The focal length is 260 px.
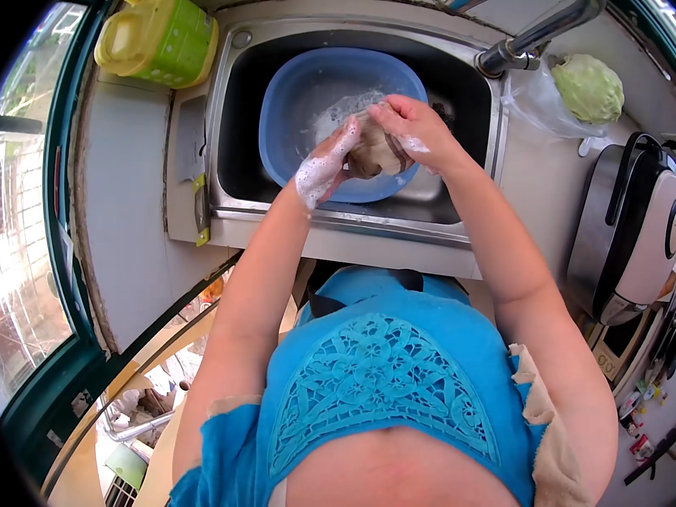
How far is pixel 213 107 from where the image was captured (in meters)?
0.371

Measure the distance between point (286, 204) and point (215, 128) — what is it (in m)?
0.242

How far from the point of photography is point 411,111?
0.253 m

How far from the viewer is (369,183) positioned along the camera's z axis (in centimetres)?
51.6

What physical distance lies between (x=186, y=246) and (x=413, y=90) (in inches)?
23.63

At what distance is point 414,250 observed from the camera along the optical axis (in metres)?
0.409

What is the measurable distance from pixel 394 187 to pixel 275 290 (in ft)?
0.990

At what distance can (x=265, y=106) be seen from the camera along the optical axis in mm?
436

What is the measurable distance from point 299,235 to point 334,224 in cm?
10.1

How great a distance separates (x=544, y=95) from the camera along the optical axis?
10.05 inches

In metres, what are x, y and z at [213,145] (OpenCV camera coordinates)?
(-0.227, -0.193, 0.398)

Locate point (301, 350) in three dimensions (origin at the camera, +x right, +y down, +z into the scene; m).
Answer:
(-0.036, 0.090, 0.230)

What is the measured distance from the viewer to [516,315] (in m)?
0.244

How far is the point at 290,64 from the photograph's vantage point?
0.397 m

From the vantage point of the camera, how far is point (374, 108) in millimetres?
260

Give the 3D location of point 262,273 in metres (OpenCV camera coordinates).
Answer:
(-0.091, 0.023, 0.302)
